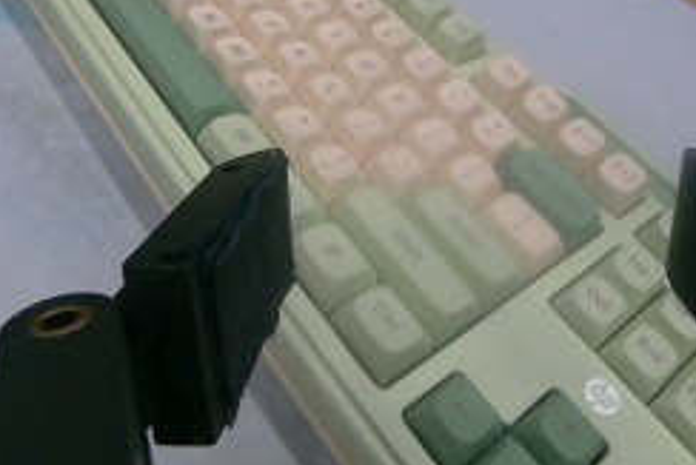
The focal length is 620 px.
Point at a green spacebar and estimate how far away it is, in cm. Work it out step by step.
Pixel: (183, 81)
Opposite edges: (117, 34), (158, 3)
Apparent size = √((158 - 117)² + (34 - 3)²) = 51 px
Physical size ≈ 1.7 cm
Distance from the camera = focal length · physical size / apparent size = 620 · 1.7 / 51 = 20.7 cm
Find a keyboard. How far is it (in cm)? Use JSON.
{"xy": [506, 375], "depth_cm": 16.3}
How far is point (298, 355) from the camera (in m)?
0.154
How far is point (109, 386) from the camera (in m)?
0.057
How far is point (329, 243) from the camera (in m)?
0.166
